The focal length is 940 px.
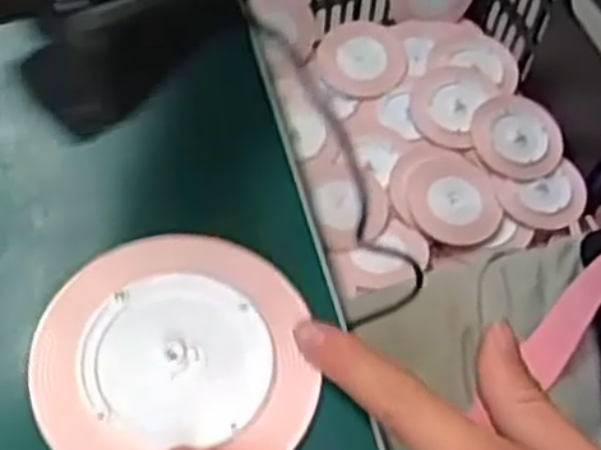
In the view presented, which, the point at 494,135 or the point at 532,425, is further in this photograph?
the point at 494,135

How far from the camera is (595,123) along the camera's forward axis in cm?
100.7

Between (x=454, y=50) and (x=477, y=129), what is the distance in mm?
108

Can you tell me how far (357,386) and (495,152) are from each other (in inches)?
29.34

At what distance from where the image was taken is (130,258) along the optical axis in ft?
1.145

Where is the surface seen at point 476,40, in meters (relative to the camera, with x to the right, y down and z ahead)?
(0.198, -0.209, 1.100)

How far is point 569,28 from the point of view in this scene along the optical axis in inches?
39.41

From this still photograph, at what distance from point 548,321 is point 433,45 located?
0.630 meters

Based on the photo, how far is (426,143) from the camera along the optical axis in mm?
1029

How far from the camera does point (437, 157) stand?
101.5cm

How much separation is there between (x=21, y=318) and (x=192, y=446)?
0.084 m

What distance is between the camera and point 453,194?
3.263ft

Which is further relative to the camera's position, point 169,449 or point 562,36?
point 562,36

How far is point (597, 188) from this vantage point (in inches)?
39.54

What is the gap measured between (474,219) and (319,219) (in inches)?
6.25

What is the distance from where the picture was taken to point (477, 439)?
0.945ft

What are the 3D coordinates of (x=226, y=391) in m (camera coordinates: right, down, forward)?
(-0.026, 0.059, 0.324)

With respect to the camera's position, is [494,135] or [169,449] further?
[494,135]

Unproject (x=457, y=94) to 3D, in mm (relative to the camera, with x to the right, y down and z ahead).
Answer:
(170, -142, 1057)

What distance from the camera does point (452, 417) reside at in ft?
0.970

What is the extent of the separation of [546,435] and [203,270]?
13.3 centimetres
